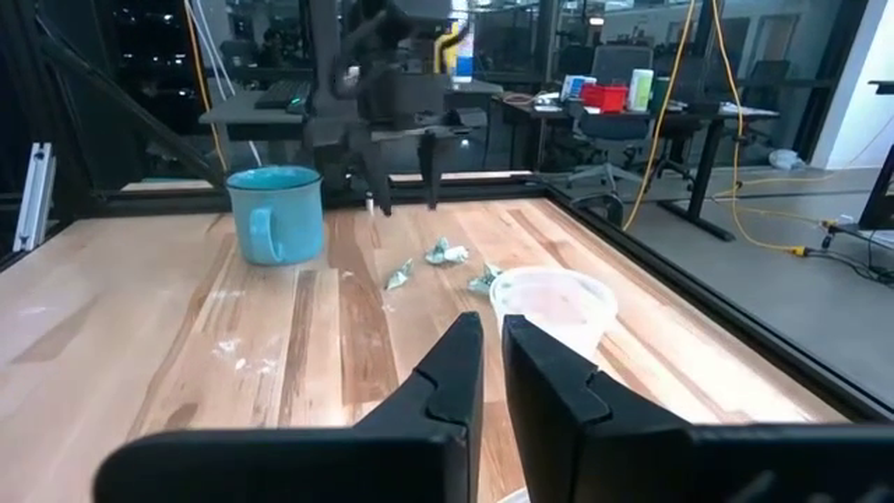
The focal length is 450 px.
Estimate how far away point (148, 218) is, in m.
0.646
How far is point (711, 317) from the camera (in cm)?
45.6
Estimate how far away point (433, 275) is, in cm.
52.0
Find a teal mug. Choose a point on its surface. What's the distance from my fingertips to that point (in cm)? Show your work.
Where the fingertips would meet: pixel (499, 330), depth ≈ 10.9 cm
Teal mug: pixel (274, 193), depth ≈ 48.2 cm
Forward = object depth - fingertip depth = 48.2 - 10.9 = 37.3 cm
Right of the fingertips ≈ -20.4 cm
Down from the fingertips ≈ -8.2 cm
Straight-line distance = sqrt(forward^2 + right^2 + down^2) = sqrt(37.3^2 + (-20.4)^2 + (-8.2)^2) = 43.3 cm
